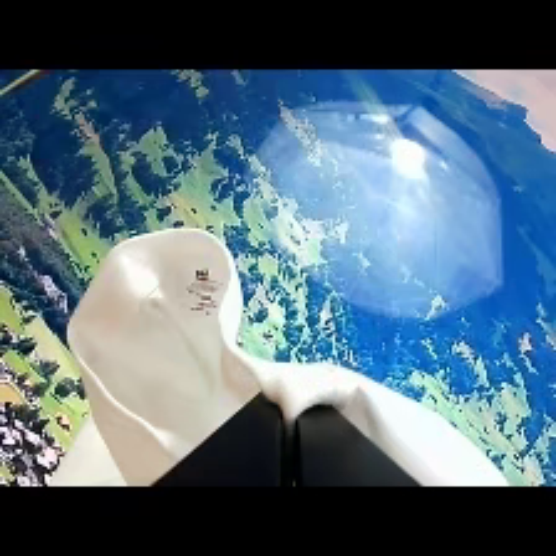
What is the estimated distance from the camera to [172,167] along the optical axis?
16.71 inches

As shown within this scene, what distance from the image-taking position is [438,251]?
0.489 meters

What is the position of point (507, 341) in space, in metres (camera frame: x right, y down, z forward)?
(0.209, 0.027, 0.456)

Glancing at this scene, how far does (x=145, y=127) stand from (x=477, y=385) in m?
0.322

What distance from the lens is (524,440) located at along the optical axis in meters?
0.425

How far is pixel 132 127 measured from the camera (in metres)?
0.424

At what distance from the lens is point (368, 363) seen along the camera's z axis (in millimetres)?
432

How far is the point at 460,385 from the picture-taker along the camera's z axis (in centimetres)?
44.1

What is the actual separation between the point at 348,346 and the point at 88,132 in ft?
0.807

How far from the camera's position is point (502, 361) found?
1.474ft

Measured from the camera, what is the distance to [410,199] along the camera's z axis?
0.503 m

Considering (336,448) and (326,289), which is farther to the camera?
(326,289)

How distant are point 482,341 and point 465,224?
109 mm

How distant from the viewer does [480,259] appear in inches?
19.19

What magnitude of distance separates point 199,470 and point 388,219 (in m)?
0.417

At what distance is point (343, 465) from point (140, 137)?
36.2cm

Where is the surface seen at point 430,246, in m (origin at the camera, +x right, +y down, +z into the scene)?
(0.159, -0.052, 0.489)

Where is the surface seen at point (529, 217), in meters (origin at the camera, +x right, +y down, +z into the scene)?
(0.251, -0.080, 0.505)

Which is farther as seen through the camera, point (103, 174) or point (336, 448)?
point (103, 174)

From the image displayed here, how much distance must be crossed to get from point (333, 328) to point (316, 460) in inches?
12.62
